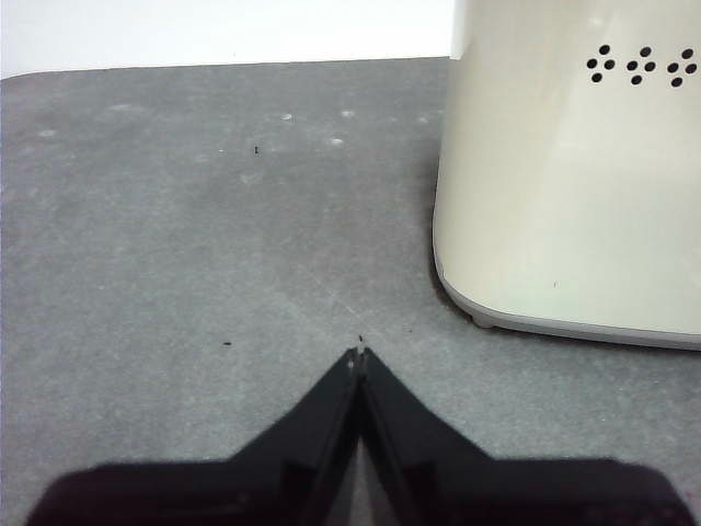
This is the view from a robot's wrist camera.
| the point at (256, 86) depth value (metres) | 0.61 |
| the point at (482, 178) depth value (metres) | 0.22 |
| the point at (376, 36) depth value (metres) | 0.68 |
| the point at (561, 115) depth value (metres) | 0.19 |
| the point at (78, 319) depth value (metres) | 0.29 |
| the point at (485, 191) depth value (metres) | 0.22 |
